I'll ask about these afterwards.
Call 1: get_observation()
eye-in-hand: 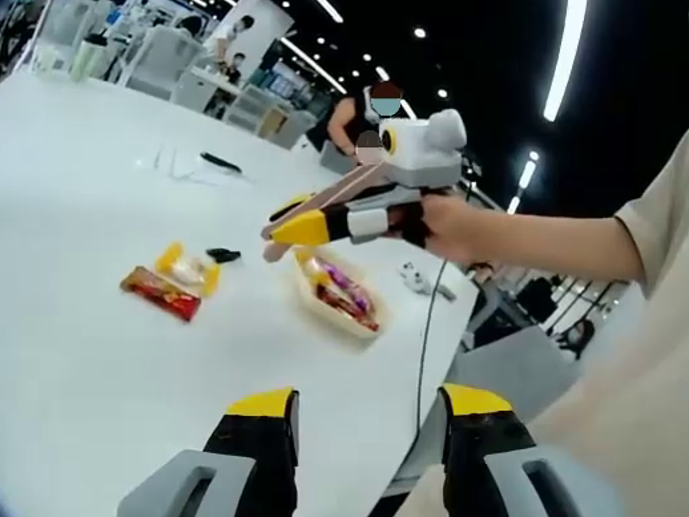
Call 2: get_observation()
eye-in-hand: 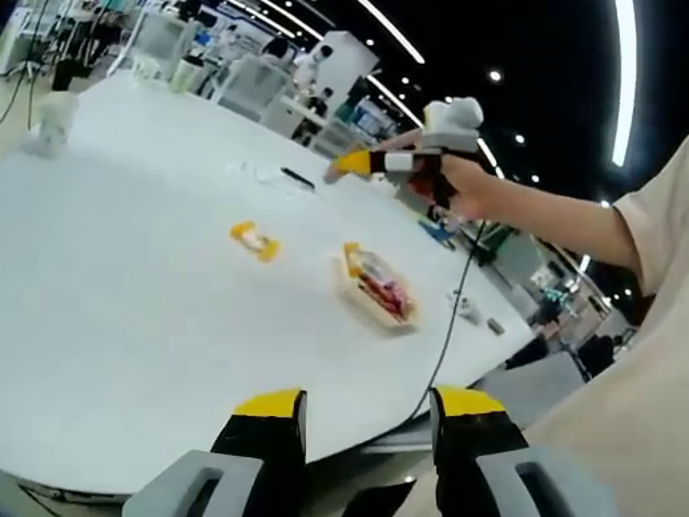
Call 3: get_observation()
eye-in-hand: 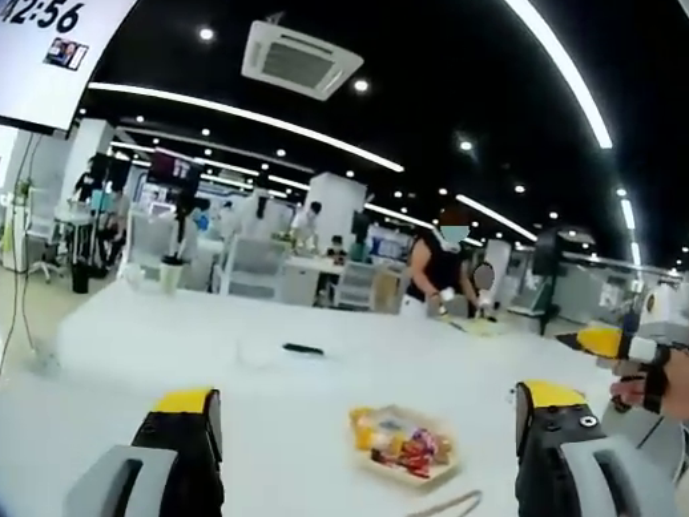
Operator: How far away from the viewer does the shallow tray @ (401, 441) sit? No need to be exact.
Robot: 40 cm
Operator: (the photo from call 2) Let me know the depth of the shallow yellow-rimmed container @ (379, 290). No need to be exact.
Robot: 54 cm
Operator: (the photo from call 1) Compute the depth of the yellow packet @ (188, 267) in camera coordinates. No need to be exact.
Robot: 29 cm
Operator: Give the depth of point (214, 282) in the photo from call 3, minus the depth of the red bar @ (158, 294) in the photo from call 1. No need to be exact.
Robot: 201 cm
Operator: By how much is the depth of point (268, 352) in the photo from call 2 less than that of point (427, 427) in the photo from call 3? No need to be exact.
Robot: 16 cm
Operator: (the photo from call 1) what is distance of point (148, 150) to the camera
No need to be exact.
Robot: 44 cm
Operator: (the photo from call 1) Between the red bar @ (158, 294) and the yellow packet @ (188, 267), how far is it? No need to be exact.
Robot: 6 cm
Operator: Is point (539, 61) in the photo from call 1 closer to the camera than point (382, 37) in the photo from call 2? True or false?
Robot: true
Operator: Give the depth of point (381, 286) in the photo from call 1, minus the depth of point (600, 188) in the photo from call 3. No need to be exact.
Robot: -214 cm
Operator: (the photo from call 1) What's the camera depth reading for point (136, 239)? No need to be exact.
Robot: 27 cm
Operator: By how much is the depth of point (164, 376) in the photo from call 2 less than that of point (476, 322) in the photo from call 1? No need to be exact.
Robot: 293 cm
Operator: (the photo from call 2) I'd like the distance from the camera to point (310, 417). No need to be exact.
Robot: 26 cm
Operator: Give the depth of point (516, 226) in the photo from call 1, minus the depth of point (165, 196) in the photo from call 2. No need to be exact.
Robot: -11 cm
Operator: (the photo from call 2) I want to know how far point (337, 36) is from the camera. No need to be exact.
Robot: 442 cm
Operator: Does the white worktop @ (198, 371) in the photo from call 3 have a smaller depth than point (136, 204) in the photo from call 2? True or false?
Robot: false
